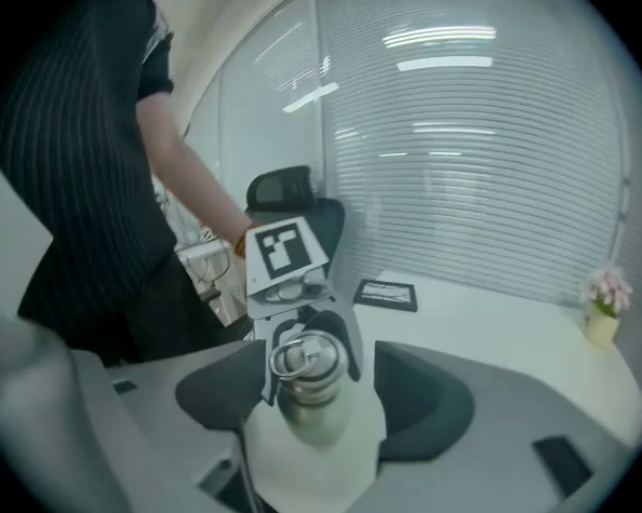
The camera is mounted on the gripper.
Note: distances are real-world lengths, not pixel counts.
### Between the point at (429, 165) and the point at (438, 176), how far is it?
From the point at (438, 176) to the point at (429, 165) it is 1.6 inches.

### Which is nearest the camera out of the point at (231, 140) and the point at (263, 406)?
Looking at the point at (231, 140) and the point at (263, 406), the camera sits closer to the point at (263, 406).

### Range to the point at (364, 367)?
From the viewpoint of this photo, the point at (364, 367) is 8.9 inches away.

### What distance is there between the point at (364, 367) and the point at (263, 406)?
The direct distance between the point at (364, 367) and the point at (263, 406) works out to 6.5 inches.

### Give me the direct distance from the point at (201, 138) to the point at (231, 140).
In the real scene, the point at (201, 138) and the point at (231, 140) are separated by 22.7 inches, point to point.

### How far is the point at (438, 176) from me, looking through this camera?
The range from the camera to the point at (438, 176) is 15.3 inches.

